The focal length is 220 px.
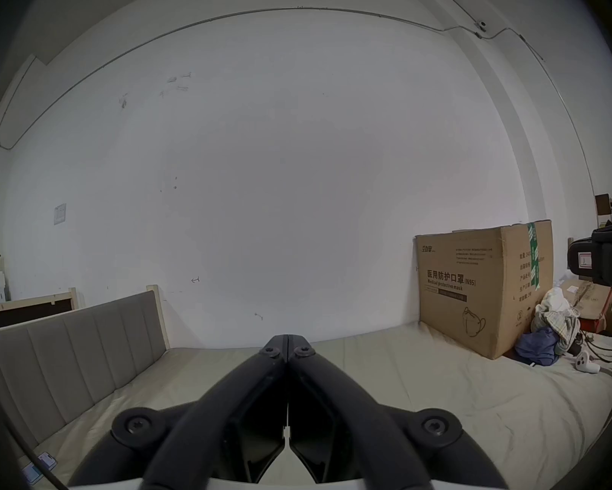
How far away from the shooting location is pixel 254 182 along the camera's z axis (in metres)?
1.10

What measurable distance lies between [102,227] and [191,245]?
757 mm

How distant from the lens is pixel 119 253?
3.344 ft

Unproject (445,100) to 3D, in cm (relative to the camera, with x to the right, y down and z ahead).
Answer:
(113.3, -112.9, 122.4)

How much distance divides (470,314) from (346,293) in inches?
25.03

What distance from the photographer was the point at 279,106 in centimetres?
112.3

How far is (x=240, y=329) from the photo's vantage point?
107.4 cm

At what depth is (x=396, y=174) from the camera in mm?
1164

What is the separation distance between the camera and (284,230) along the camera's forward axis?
1.11 m

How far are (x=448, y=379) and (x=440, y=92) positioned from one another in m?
1.89

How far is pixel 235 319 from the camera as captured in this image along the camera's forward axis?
1073 millimetres

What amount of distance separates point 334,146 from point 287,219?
1.653 ft

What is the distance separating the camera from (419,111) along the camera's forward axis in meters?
1.20

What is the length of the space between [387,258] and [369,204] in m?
0.31

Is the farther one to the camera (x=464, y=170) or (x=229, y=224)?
(x=464, y=170)

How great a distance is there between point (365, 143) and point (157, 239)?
1347mm

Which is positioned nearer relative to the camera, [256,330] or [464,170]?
[256,330]

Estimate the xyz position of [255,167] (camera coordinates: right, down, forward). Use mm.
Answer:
(-271, -426, 1104)

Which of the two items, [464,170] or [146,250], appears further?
[464,170]

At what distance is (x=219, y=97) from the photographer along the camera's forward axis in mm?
1096

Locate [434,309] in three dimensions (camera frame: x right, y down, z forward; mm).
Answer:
(691, 341, 992)
